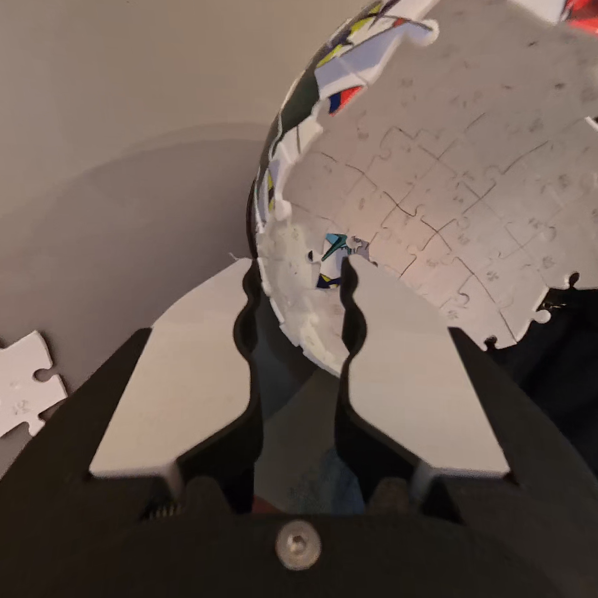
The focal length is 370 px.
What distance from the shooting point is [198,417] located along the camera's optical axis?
7.1cm

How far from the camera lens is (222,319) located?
0.313 feet

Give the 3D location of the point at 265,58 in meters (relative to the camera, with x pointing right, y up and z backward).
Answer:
(-0.015, 0.106, -0.159)

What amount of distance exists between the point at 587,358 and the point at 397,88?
23.6 cm

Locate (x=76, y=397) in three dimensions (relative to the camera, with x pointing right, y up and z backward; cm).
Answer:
(-4.5, -2.0, -7.5)

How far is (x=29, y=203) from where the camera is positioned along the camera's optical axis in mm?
129

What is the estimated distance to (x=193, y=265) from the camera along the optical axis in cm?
15.9

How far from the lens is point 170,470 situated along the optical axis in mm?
63

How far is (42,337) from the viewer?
5.37 inches

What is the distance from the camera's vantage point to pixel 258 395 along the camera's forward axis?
7.6cm

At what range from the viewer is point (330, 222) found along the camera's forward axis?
0.142 m

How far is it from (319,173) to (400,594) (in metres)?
0.108

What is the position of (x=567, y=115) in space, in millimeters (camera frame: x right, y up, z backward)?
(84, 58, -114)

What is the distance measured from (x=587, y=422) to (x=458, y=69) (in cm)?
22.0

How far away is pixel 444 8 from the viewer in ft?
0.283

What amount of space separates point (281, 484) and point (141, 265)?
0.438 feet
